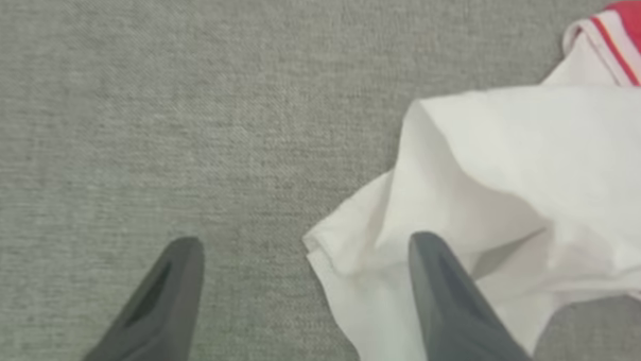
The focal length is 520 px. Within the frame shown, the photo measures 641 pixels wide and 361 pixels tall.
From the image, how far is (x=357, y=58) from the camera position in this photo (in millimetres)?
167

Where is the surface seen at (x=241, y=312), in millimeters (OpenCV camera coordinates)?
(-22, 36, 140)

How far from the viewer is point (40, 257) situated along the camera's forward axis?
0.458 ft

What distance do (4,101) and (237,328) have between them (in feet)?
0.31

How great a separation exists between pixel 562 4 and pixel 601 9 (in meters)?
0.01

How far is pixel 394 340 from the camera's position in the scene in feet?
0.44

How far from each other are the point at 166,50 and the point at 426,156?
87 mm

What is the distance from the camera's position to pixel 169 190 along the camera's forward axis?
14.8 cm

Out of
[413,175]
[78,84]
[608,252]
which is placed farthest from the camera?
[78,84]

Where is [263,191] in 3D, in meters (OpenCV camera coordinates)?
(-0.016, 0.003, 0.150)

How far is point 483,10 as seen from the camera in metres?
0.18

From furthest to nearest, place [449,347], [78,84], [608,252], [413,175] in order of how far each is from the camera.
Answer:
[78,84], [413,175], [608,252], [449,347]

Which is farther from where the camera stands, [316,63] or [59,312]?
[316,63]

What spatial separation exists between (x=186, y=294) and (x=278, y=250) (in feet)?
0.19

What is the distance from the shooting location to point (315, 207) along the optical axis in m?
0.15

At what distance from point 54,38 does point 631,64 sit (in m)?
0.18

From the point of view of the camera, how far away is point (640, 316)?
0.15m

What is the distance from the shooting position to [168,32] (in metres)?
0.16

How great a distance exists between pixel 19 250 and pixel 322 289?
0.08m

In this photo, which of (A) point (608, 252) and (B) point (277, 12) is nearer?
(A) point (608, 252)

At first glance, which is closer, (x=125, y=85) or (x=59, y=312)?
(x=59, y=312)

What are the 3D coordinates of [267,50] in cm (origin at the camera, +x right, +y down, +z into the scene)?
(-1.6, -4.0, 16.5)

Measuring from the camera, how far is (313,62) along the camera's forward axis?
0.541 ft
